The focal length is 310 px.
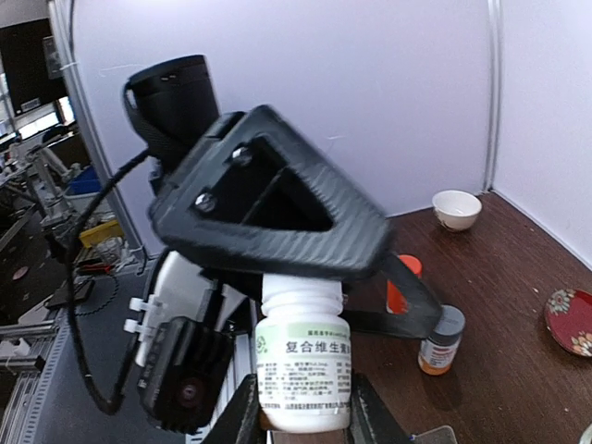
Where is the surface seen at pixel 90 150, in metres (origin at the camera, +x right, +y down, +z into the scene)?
(-0.479, -0.158, 0.593)

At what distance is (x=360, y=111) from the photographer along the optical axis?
2.262ft

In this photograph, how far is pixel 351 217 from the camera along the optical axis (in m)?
0.078

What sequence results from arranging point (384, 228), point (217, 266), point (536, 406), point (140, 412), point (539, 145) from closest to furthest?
point (384, 228) → point (217, 266) → point (536, 406) → point (140, 412) → point (539, 145)

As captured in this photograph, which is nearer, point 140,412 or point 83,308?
point 140,412

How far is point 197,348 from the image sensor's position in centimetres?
12.4

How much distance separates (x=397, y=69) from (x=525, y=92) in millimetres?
345

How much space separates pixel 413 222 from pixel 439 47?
44.3 cm

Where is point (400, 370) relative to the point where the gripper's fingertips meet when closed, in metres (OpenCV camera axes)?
(0.149, 0.173, 0.329)

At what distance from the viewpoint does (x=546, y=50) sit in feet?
1.604

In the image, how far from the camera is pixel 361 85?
65.9 cm

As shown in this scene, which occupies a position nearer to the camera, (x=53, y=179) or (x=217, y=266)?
(x=217, y=266)

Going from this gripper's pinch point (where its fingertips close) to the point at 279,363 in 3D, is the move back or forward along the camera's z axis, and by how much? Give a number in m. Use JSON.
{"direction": "back", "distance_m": 0.017}

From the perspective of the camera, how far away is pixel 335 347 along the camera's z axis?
79 millimetres

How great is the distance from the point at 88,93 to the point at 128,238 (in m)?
0.368

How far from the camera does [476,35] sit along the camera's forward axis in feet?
2.060

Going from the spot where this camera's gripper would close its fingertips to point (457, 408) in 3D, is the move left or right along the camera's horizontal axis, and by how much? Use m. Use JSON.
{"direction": "right", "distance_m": 0.218}

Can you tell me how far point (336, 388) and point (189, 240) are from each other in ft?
0.202

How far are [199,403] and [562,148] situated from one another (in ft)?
2.643

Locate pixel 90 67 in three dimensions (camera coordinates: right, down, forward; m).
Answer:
(-0.451, -0.327, 0.513)

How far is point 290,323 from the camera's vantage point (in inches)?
3.14

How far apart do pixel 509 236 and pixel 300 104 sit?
57.4 centimetres

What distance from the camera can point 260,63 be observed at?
59.5 cm

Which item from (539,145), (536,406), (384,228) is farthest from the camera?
(539,145)

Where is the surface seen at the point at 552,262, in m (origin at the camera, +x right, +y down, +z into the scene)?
(0.549, 0.093, 0.525)

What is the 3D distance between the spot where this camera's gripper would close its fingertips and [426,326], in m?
0.053

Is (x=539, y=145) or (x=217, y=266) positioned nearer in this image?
(x=217, y=266)
